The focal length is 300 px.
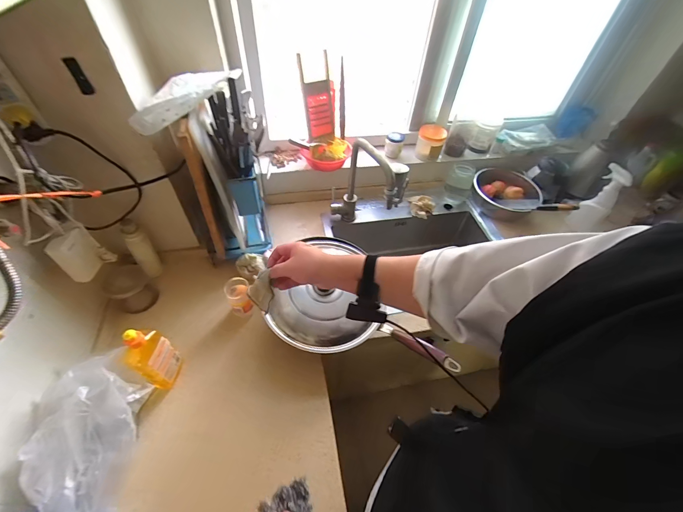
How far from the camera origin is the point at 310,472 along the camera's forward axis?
630 millimetres

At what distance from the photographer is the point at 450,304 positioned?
0.421 metres

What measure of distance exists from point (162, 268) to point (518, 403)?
942 mm

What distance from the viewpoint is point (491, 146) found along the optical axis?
1230mm

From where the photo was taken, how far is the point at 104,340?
758 millimetres

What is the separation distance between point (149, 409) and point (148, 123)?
62.1 centimetres

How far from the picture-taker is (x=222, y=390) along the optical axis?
72.3cm

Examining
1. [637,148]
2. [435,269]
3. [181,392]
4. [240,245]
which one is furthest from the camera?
[637,148]

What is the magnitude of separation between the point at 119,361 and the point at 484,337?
66.9 cm

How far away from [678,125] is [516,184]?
1.794 ft

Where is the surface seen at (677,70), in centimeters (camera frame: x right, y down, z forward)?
(109.2, -60.5, 99.2)

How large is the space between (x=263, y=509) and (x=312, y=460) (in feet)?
1.097

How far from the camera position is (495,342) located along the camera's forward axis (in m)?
0.408

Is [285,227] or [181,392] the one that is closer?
[181,392]

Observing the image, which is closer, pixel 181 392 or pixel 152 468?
pixel 152 468

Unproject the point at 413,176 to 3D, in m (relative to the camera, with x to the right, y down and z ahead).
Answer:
(0.290, -0.320, 1.228)

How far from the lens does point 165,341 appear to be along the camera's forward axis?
0.667 m

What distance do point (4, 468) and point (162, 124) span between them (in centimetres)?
67.3

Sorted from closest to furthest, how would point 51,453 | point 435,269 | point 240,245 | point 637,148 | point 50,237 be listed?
1. point 435,269
2. point 51,453
3. point 50,237
4. point 240,245
5. point 637,148

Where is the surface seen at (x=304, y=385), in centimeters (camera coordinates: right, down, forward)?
(-8.8, 31.2, 73.4)

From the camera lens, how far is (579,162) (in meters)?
1.171

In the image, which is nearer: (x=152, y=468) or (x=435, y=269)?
(x=435, y=269)

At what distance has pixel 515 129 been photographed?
1305 millimetres
